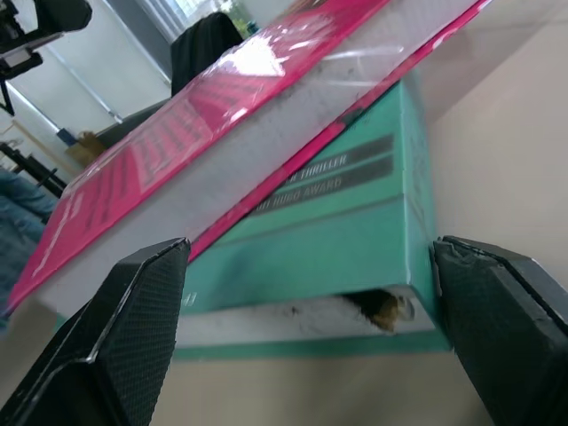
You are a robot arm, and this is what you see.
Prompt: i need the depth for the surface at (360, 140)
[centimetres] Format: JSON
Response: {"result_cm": 13.0}

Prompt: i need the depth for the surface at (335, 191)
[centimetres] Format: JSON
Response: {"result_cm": 11.9}

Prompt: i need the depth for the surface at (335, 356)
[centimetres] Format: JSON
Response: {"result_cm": 10.7}

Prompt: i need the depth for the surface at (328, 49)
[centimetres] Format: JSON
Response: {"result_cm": 12.3}

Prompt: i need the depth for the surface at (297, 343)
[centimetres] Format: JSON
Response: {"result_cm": 11.4}

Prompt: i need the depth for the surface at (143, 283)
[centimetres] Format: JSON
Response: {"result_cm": 7.1}

